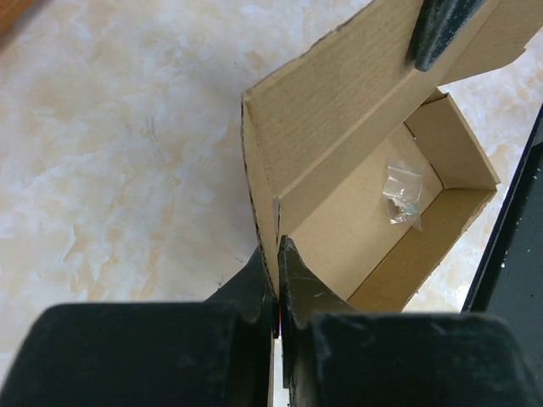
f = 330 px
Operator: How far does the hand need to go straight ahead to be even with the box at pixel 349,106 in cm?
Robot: Roughly 2.0 cm.
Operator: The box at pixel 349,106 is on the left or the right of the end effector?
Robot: Right!
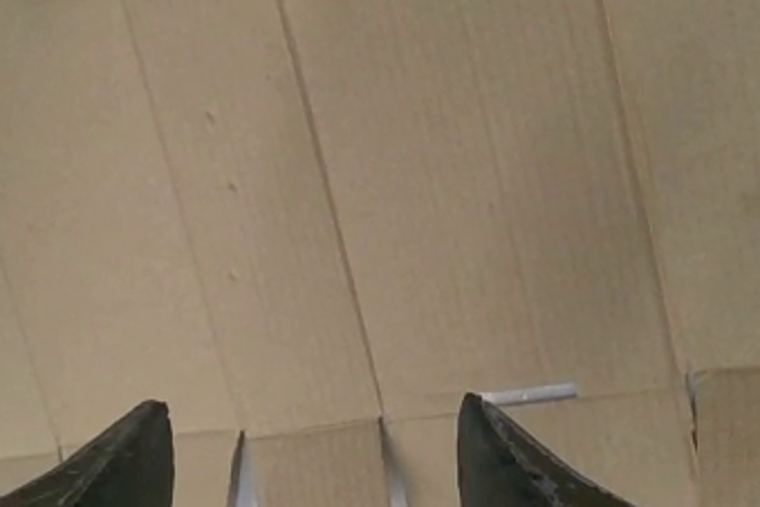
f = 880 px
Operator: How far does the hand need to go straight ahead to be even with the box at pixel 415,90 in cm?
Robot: Roughly 12.6 cm.
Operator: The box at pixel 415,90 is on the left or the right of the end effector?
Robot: Right!
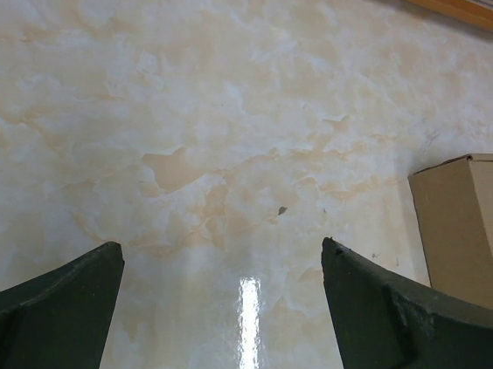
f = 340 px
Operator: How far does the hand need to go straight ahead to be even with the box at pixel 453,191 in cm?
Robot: Roughly 9.6 cm.
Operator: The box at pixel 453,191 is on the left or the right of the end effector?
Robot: Right!
